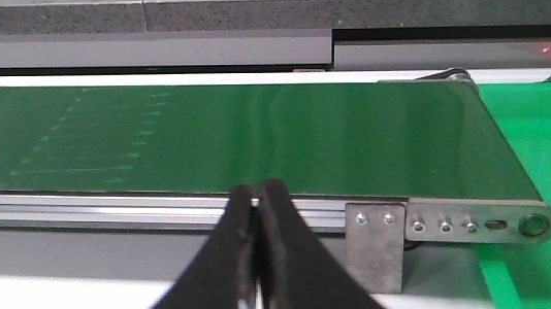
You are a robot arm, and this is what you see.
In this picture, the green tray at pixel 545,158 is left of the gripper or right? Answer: right
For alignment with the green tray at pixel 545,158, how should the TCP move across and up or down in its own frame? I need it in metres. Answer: right by 0.246, down by 0.140
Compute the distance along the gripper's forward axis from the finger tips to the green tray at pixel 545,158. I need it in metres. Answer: 0.281
